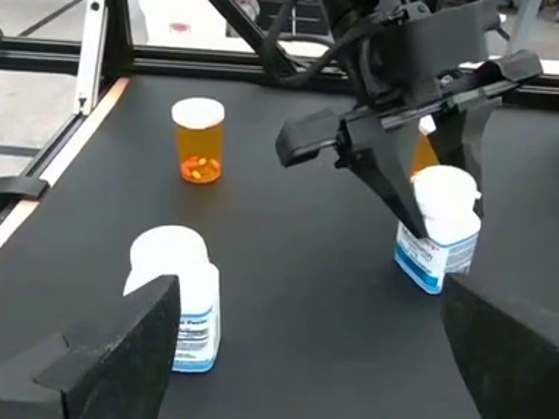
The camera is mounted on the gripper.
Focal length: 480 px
Along the gripper's pointing direction, the round white cap at x=169, y=246 lies ahead of the fingertips by 13.2 centimeters.
Along the gripper's pointing direction, the white bottle at x=432, y=257 lies ahead of the fingertips by 19.1 centimeters.
Compared with the fingertips, the white bottle at x=432, y=257 sits off to the side by 10.2 centimeters right.
Compared with the jaws, the round white cap at x=169, y=246 is off to the left.
